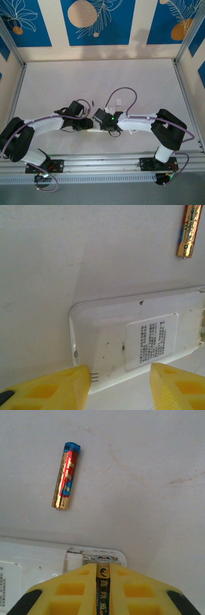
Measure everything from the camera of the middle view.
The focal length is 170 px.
gripper move toward the white remote control located at (119, 330) (cm; positive means right and down and forward) = [0, -2, 1]
